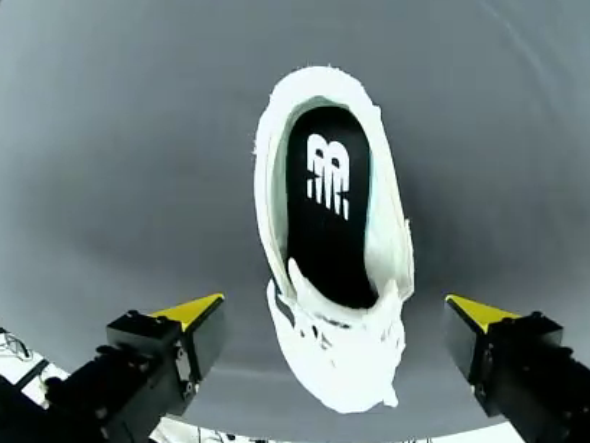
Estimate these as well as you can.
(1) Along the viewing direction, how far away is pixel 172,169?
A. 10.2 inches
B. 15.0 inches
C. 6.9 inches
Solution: A. 10.2 inches
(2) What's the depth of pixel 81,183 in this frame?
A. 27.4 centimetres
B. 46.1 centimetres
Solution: A. 27.4 centimetres
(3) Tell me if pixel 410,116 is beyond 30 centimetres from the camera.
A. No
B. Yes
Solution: A. No
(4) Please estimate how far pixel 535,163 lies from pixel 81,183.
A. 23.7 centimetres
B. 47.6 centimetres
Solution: B. 47.6 centimetres
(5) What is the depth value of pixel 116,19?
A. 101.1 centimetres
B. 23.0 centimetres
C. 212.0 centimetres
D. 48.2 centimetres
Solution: B. 23.0 centimetres
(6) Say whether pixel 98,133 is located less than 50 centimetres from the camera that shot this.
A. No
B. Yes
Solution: B. Yes
